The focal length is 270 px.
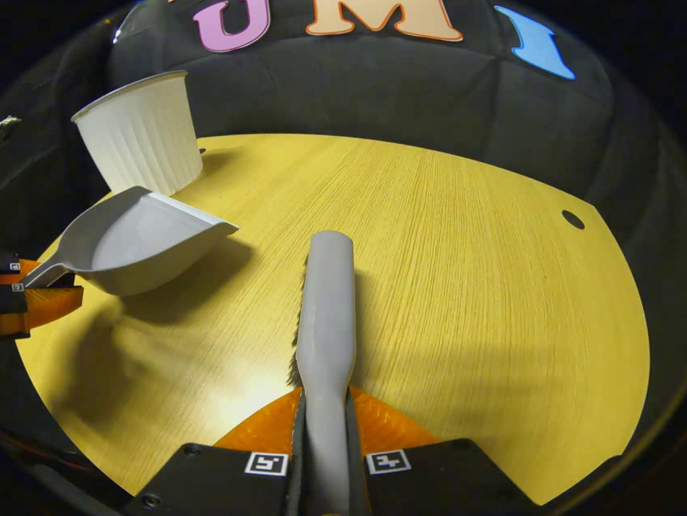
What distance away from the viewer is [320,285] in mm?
139

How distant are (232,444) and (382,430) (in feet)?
0.197

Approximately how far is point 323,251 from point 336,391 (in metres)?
0.089

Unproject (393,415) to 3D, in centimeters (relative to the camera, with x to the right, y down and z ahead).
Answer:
(2.3, 7.8, 9.4)

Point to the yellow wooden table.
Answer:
(470,304)

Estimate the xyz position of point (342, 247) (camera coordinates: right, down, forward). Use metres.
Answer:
(0.000, -0.007, 0.161)

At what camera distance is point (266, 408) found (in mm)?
97

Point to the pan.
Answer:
(141, 239)

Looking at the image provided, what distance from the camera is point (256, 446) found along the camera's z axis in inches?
2.69

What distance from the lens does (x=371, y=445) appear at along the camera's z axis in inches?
2.87

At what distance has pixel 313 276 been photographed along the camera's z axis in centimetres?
14.4

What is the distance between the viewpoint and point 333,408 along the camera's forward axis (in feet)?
0.306

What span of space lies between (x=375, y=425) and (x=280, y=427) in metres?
0.040

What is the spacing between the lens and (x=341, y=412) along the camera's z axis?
0.094 meters

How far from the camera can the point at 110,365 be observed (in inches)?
5.36

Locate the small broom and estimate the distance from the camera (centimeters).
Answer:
(328, 304), 13.0 centimeters

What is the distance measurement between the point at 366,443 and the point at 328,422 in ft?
0.065
